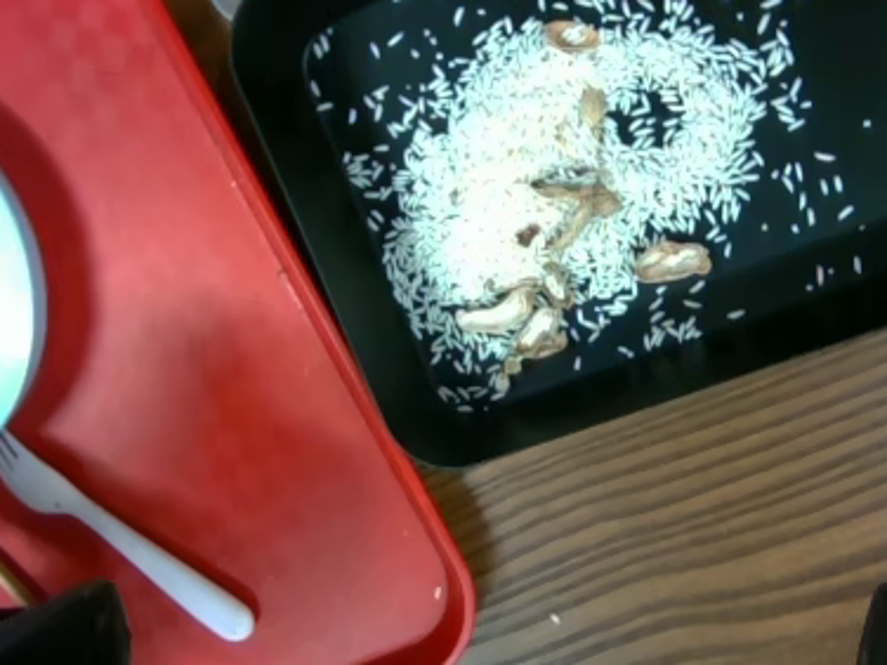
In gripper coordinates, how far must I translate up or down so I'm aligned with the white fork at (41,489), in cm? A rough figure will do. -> down by 15
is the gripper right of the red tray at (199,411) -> yes
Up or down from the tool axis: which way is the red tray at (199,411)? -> down
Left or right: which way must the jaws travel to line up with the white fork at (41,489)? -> left
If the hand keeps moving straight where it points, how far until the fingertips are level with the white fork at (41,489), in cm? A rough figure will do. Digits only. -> 23
